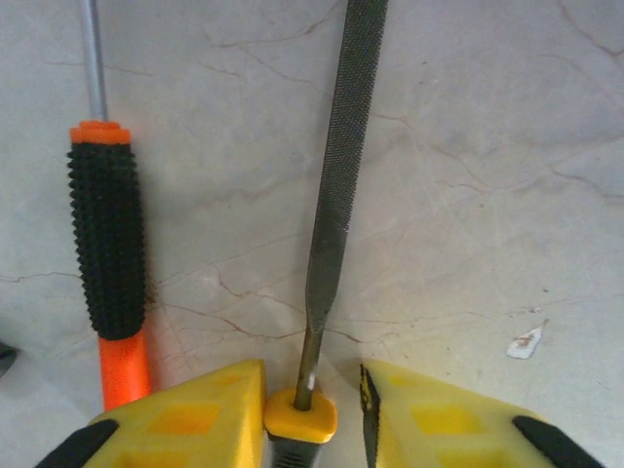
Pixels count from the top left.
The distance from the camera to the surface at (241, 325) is 92 millimetres.
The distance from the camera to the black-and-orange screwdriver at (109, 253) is 80 millimetres.
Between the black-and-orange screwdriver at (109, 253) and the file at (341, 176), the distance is 51 millimetres.
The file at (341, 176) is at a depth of 79 millimetres.
